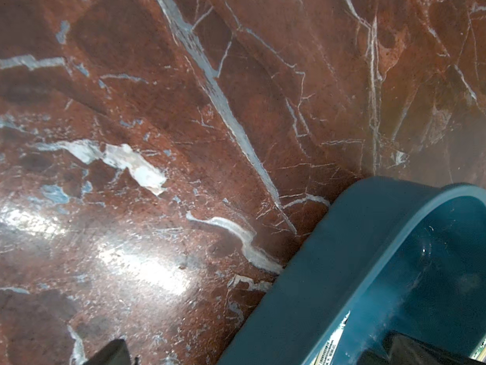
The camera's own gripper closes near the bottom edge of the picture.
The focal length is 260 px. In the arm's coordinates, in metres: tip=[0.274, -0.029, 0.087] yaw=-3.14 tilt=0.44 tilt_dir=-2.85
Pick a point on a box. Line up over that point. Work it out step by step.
Box: pixel (291, 335)
Going straight down, the gripper lands at: (207, 250)
Gap right in the image ≈ 0.031 m
Gap up in the image ≈ -0.029 m
Image right, in the arm's axes = (cos(yaw), sin(yaw)) = (cos(-3.14), sin(-3.14)) = (-1.000, -0.002)
Image up, in the arm's axes = (-sin(yaw), cos(yaw)) = (0.002, -1.000)
Move = gap right · image right + gap up · image up = 0.031 · (-1.000, -0.002) + (-0.029) · (0.002, -1.000) = (-0.031, 0.029) m
Goal = tip + move = (0.274, -0.029) + (-0.031, 0.029) = (0.243, 0.000) m
Distance to move = √((-0.031)² + 0.029²) = 0.042 m
Lined up to begin with (within 0.02 m)? 0.042 ≥ 0.02, so no
